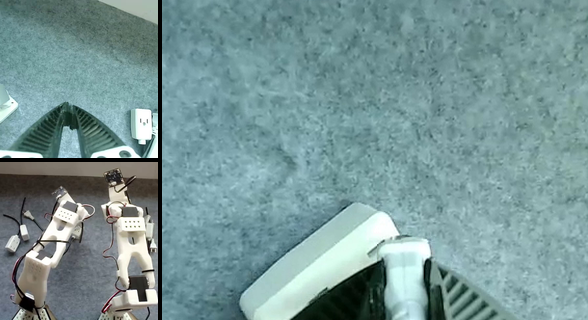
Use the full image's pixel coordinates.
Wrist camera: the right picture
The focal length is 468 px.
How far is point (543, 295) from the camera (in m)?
0.174
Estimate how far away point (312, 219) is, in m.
0.142
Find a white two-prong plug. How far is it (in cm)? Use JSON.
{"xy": [407, 305], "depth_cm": 12.1}
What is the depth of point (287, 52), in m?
0.128
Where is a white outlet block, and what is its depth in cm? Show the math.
Location: (310, 274)
Edges: (247, 319), (387, 214)
Span in the image = sqrt((387 - 247)**2 + (319 - 214)**2) = 175 px
Physical span ~ 4.9 cm
Depth = focal length * physical span / span in the image = 468 * 4.9 / 175 = 13.1 cm
